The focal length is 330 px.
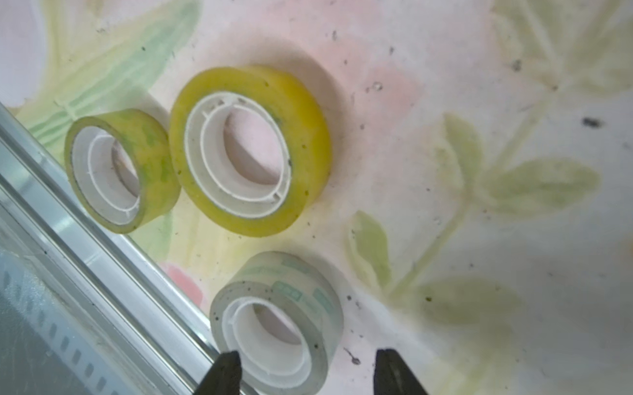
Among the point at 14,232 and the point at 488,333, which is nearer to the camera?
the point at 488,333

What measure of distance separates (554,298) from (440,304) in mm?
30

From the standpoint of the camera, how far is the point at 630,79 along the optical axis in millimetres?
73

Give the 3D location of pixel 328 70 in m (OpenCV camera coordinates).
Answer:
(0.003, -0.035, 0.094)

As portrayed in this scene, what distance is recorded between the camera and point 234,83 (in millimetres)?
87

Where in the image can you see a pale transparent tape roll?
(278,326)

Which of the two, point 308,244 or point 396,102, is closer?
point 396,102

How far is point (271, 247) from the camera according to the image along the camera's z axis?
0.406ft

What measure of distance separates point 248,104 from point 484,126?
0.205 ft

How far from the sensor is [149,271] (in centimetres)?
15.5

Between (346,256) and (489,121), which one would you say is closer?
(489,121)

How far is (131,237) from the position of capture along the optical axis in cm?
15.4

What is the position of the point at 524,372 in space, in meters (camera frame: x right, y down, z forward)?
(0.063, 0.050, 0.105)

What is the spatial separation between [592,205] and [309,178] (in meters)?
0.070

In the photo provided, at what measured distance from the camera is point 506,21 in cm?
7.6

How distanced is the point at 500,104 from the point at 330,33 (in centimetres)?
4.8

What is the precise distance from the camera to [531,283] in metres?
0.095

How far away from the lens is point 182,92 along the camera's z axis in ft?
0.305
